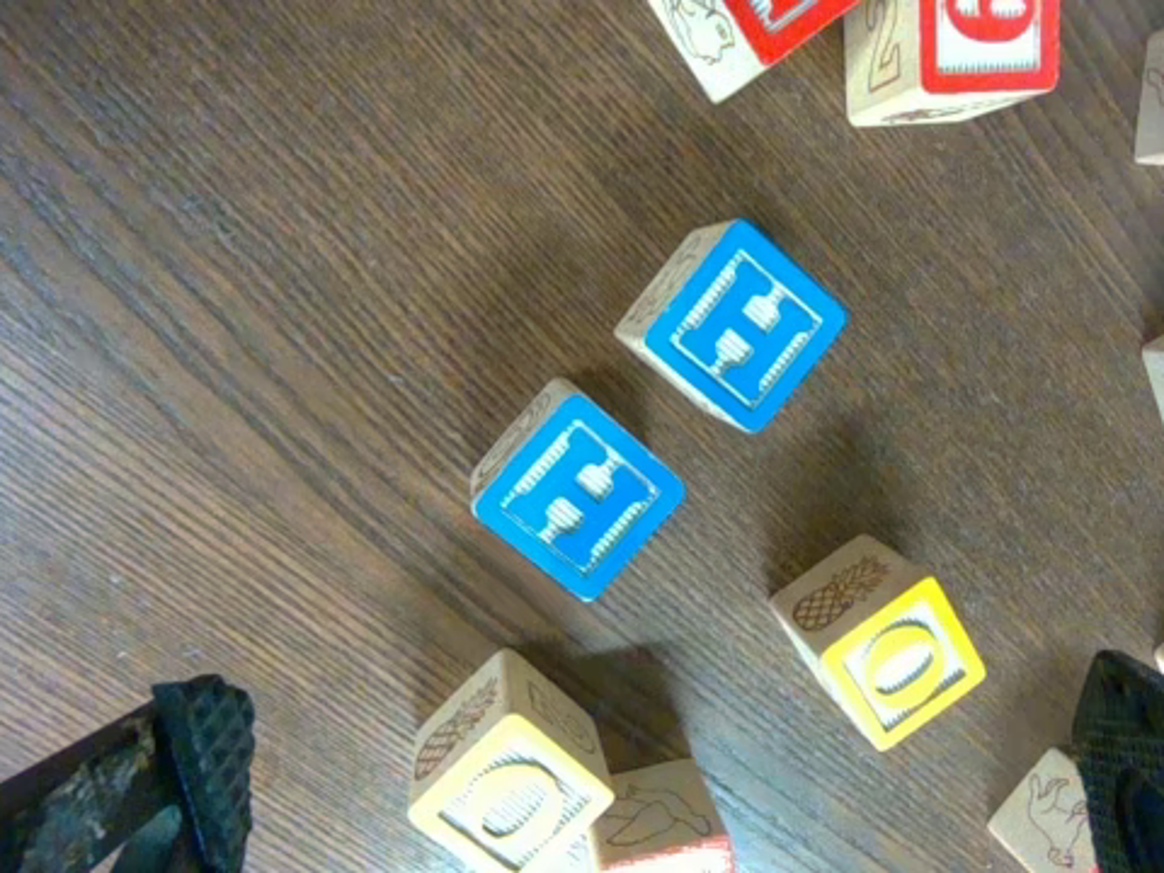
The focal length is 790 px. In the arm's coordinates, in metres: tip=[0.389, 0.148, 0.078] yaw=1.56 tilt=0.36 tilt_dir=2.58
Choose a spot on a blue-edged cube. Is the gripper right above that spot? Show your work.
Blue-edged cube: at (575, 493)
Spot straight below the gripper: (576, 569)
Error right in the picture: about 0.000 m
Error up in the picture: about 0.015 m
Picture right, in the arm's axes = (cos(yaw), sin(yaw)) = (cos(1.56), sin(1.56)) = (0.011, 1.000)
Picture up, in the arm's axes = (-sin(yaw), cos(yaw)) = (-1.000, 0.011)
Move = error right * picture right + error up * picture up = 0.000 * (0.011, 1.000) + 0.015 * (-1.000, 0.011) = (-0.015, 0.000) m
Goal = tip + move = (0.389, 0.148) + (-0.015, 0.000) = (0.374, 0.148) m
Distance to move = sqrt((-0.015)^2 + 0.000^2) = 0.015 m
Lined up (within 0.02 m)? 0.015 < 0.02, so yes
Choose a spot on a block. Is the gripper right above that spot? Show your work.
Block: at (731, 326)
Spot straight below the gripper: (576, 569)
Error right in the picture: about 0.029 m
Error up in the picture: about 0.046 m
Picture right, in the arm's axes = (cos(yaw), sin(yaw)) = (cos(1.56), sin(1.56)) = (0.011, 1.000)
Picture up, in the arm's axes = (-sin(yaw), cos(yaw)) = (-1.000, 0.011)
Move = error right * picture right + error up * picture up = 0.029 * (0.011, 1.000) + 0.046 * (-1.000, 0.011) = (-0.046, 0.030) m
Goal = tip + move = (0.389, 0.148) + (-0.046, 0.030) = (0.343, 0.178) m
Distance to move = sqrt((-0.046)^2 + 0.030^2) = 0.055 m
Lined up (within 0.02 m)? 0.055 >= 0.02, so no
